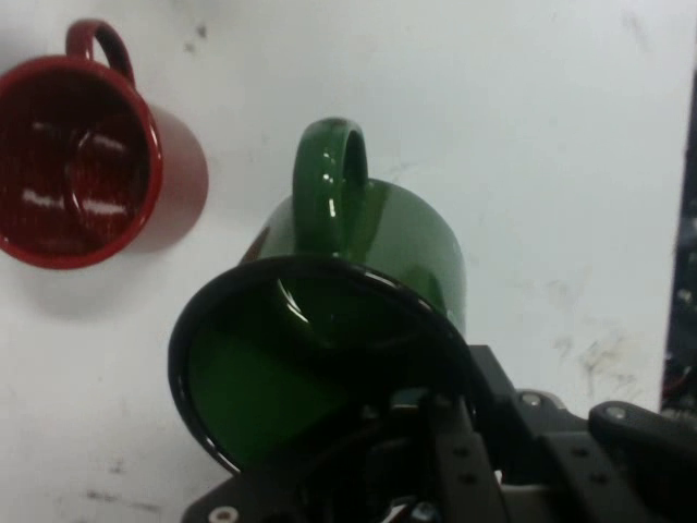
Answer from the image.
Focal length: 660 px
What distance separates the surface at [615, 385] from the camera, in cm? 37.9 cm
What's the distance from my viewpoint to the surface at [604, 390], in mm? 380 mm
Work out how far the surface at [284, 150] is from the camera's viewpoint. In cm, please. 39.8 cm
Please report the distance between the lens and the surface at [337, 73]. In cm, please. 39.3 cm
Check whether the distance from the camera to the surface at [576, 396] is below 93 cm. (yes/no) yes
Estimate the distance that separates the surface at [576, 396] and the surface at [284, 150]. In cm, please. 22.4 cm
